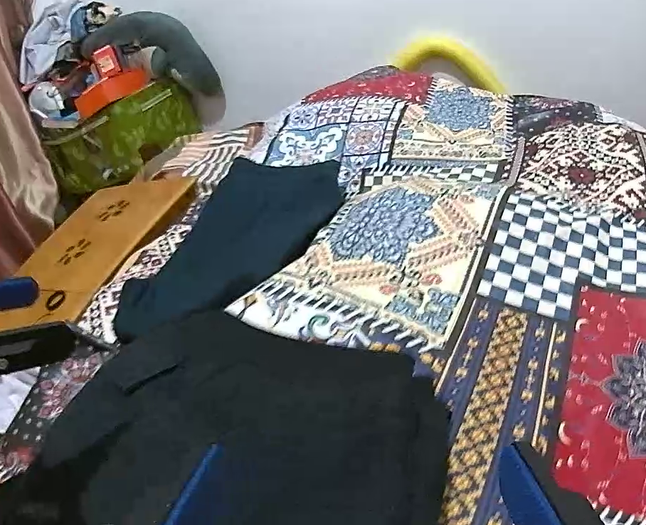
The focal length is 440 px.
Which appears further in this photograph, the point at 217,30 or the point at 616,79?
the point at 217,30

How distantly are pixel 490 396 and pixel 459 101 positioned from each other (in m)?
0.570

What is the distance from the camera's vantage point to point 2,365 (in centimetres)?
14.4

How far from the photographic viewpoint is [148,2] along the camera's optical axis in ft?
4.924

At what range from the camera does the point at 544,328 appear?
324 millimetres

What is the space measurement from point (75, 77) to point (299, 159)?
4.721ft

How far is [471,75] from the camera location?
132.7cm

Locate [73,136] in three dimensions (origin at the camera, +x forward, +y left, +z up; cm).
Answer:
(147.0, 96.3, 52.3)

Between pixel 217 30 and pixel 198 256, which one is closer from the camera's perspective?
pixel 198 256

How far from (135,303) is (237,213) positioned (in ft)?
0.611

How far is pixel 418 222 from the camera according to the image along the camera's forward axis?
1.371 feet

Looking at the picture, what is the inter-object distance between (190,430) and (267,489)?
62 mm

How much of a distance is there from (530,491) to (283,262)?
342 mm

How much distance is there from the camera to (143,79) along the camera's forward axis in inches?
58.46

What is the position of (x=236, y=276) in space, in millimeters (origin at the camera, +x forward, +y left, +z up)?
(421, 83, -12)

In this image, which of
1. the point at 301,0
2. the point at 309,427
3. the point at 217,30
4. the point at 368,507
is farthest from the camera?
the point at 217,30

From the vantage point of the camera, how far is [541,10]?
1115mm

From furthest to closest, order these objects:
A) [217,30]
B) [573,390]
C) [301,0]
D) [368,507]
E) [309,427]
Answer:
1. [217,30]
2. [301,0]
3. [573,390]
4. [309,427]
5. [368,507]

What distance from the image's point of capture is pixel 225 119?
178.0 centimetres

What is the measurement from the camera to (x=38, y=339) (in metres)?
0.161

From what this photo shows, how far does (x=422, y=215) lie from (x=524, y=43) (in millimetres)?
1182

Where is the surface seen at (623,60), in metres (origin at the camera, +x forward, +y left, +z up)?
(1.090, -0.944, 0.719)

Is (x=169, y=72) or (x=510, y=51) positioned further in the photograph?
(x=169, y=72)
